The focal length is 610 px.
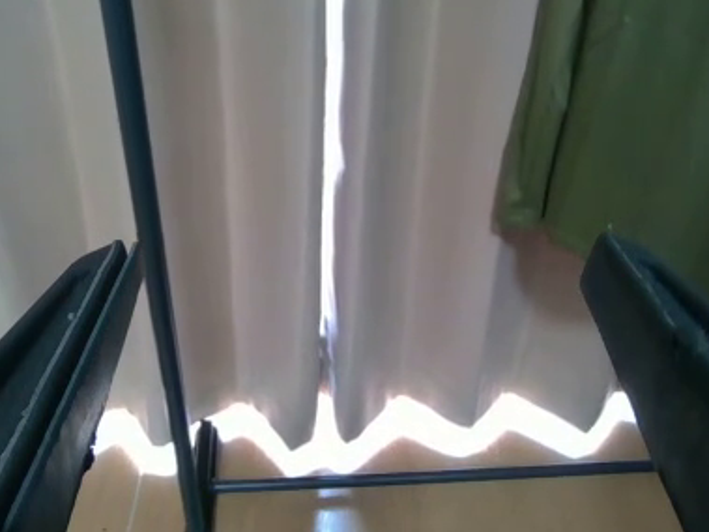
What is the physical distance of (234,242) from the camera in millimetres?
801

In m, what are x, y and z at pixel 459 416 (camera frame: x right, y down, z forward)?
(0.162, 0.237, 0.969)

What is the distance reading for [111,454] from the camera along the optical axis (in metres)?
0.888

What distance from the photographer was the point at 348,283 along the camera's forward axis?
813 millimetres

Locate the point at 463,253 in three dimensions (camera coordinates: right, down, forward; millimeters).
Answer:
(140, -16, 821)

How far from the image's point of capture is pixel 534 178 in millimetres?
746

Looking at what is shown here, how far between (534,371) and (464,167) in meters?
0.374

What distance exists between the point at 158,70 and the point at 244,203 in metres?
0.194

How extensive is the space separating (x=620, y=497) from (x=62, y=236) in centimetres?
86.0

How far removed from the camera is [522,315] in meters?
0.888

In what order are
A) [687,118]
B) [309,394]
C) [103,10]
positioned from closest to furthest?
[103,10]
[687,118]
[309,394]

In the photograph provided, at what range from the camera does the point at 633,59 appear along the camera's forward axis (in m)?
0.622

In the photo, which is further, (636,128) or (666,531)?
(666,531)

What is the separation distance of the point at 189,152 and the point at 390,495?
546 millimetres

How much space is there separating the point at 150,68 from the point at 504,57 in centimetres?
38.0

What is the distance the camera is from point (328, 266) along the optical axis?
32.16 inches

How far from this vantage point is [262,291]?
83.5 centimetres

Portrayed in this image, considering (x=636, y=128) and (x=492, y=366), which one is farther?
(x=492, y=366)

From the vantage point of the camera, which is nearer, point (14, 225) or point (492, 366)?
point (14, 225)

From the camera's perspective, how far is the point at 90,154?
69.2cm

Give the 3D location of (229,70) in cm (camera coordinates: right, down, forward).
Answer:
(-13.9, -21.4, 67.0)

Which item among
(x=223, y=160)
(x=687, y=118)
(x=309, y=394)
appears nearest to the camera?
(x=687, y=118)

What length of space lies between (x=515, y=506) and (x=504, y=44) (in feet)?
2.030
